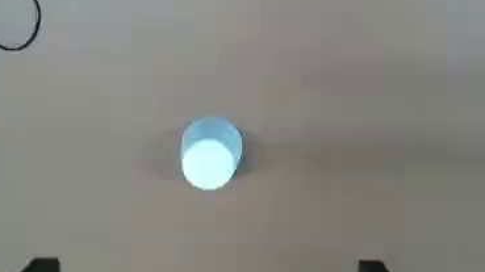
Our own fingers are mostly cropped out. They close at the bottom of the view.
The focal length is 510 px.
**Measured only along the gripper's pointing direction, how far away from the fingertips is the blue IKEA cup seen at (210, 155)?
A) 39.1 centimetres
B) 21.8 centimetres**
A)

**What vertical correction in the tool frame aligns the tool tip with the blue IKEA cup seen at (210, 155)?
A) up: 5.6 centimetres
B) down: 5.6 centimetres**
B)

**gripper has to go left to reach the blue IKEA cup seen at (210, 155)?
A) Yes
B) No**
A)

